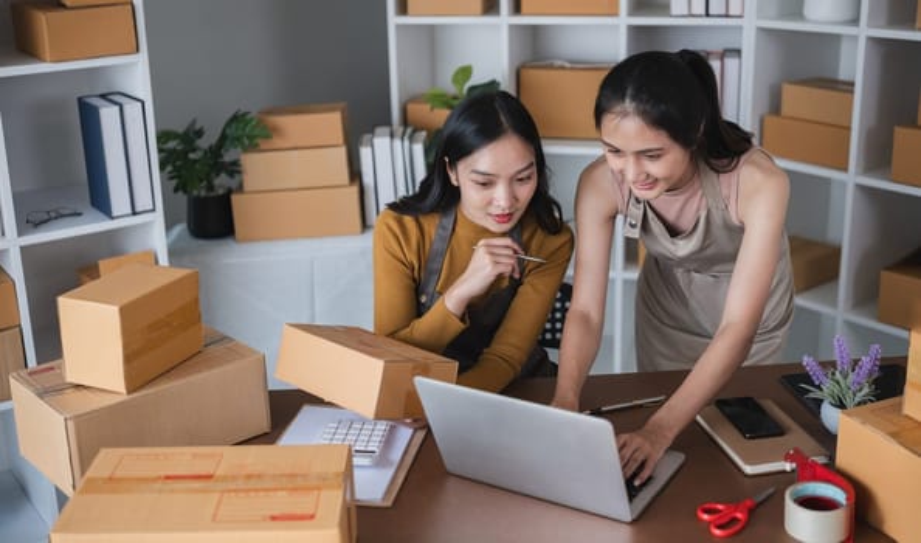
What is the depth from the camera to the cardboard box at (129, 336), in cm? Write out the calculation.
Edges: (59, 328), (203, 328)
Actual size parallel to the image plane ≈ 22.7 cm
Size in the image = 203 - 59 = 144 px
Focal length ≈ 1140 px
Depth = focal length * actual size / size in the image = 1140 * 22.7 / 144 = 179.7 cm
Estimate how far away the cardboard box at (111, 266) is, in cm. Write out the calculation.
Edges: (78, 275), (155, 253)
Actual size parallel to the image plane ≈ 22.3 cm
Size in the image = sqrt((155 - 78)^2 + (275 - 253)^2) = 80 px
Depth = focal length * actual size / size in the image = 1140 * 22.3 / 80 = 317.8 cm
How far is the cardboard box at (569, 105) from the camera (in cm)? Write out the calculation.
Edges: (518, 69), (610, 69)
Actual size parallel to the image plane ≈ 28.4 cm
Size in the image = 610 - 518 = 92 px
Depth = focal length * actual size / size in the image = 1140 * 28.4 / 92 = 351.9 cm
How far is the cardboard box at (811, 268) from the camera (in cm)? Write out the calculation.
Edges: (796, 236), (796, 294)
Actual size parallel to the image plane ≈ 17.4 cm
Size in the image = 294 - 236 = 58 px
Depth = focal length * actual size / size in the image = 1140 * 17.4 / 58 = 342.0 cm
